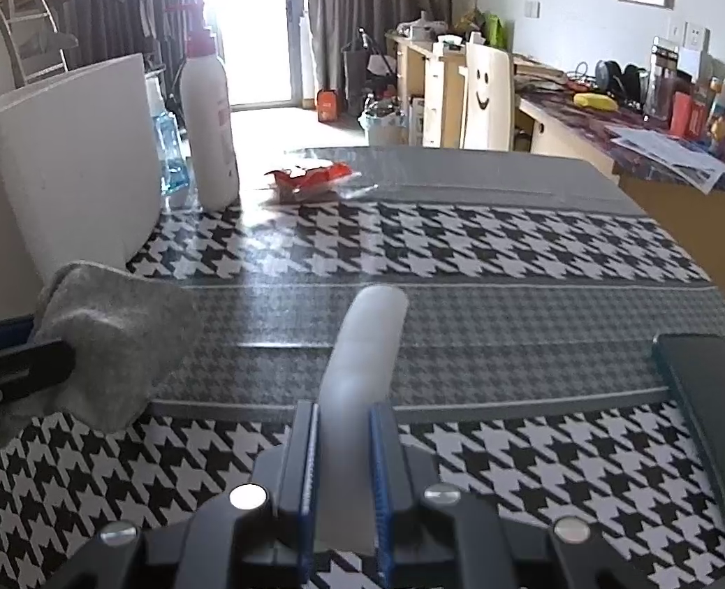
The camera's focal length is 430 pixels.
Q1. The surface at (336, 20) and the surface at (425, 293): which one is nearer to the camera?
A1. the surface at (425, 293)

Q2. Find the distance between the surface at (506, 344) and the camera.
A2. about 24.9 cm

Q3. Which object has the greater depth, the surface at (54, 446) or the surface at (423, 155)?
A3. the surface at (423, 155)

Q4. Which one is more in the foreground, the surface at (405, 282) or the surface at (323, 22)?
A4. the surface at (405, 282)

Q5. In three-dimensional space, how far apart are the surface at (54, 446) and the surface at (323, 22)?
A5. about 371.5 cm

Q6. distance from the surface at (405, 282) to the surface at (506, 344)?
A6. about 8.4 cm

